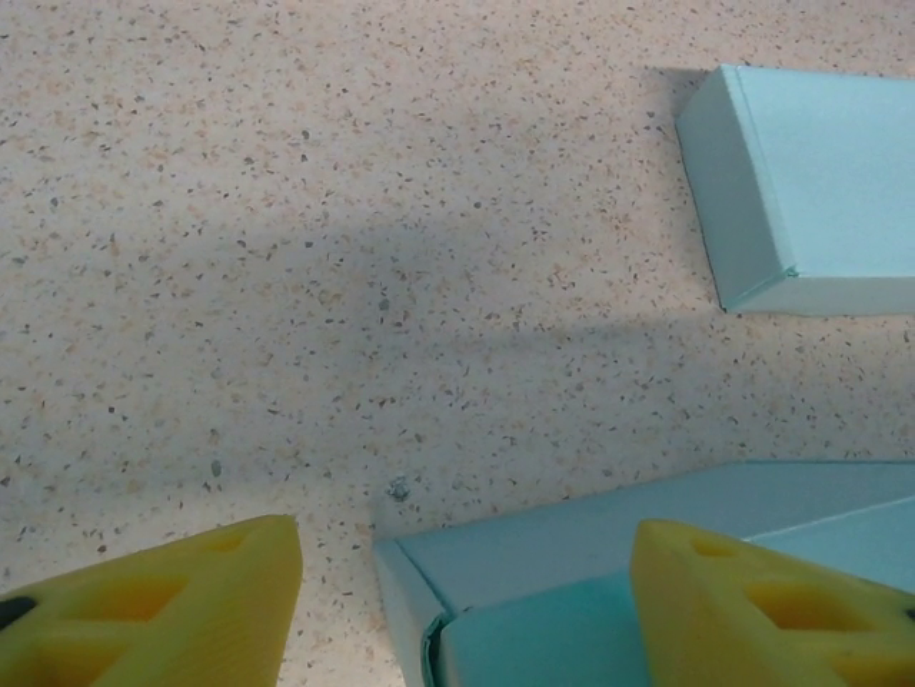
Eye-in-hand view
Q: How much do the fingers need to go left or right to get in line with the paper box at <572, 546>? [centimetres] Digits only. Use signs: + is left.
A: -2.7
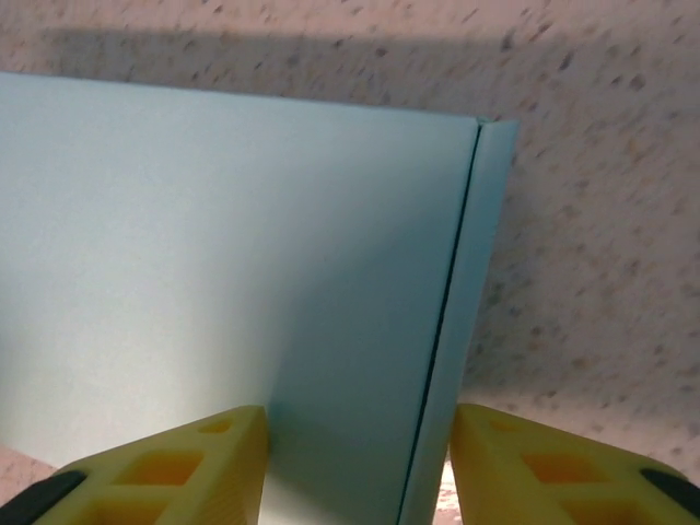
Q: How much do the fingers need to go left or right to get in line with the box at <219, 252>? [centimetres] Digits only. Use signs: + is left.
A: 3.1
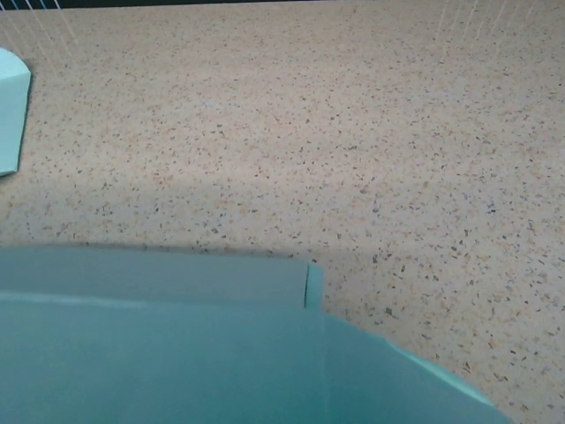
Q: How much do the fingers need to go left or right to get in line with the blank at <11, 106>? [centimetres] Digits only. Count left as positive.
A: 24.6
